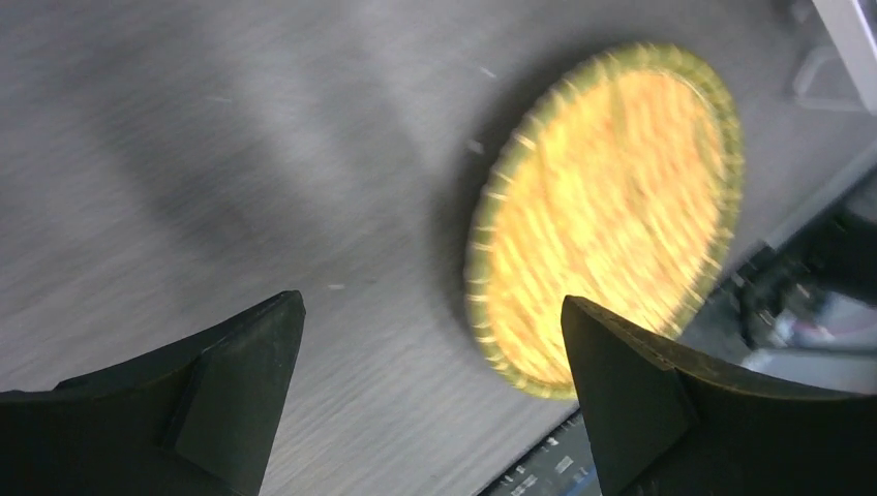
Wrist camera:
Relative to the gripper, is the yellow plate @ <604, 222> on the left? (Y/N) N.
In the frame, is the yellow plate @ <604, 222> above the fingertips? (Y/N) Y.
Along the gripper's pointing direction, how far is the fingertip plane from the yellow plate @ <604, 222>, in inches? 2.8
